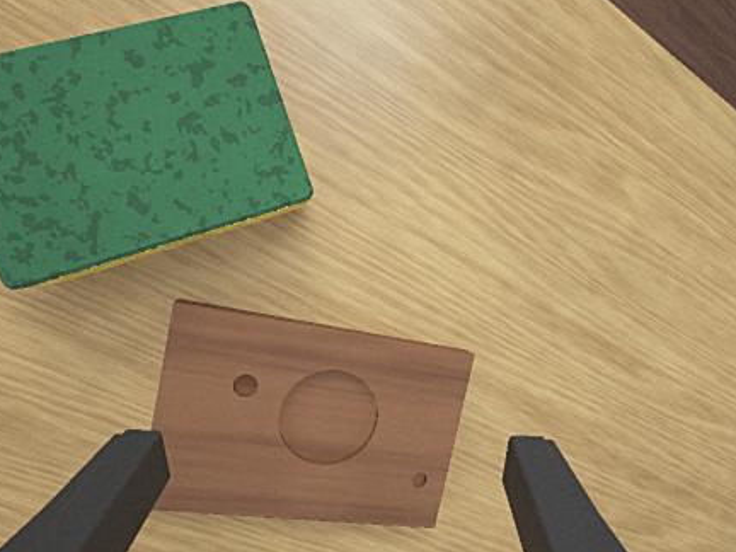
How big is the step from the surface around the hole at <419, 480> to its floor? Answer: approximately 0.3 centimetres
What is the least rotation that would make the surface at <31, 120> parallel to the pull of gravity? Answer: approximately 90°
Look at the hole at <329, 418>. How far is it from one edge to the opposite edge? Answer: approximately 3.9 centimetres
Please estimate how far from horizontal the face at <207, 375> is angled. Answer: approximately 0°
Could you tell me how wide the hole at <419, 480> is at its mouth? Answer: approximately 0.7 centimetres
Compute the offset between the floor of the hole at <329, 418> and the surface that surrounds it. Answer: approximately 0.3 centimetres
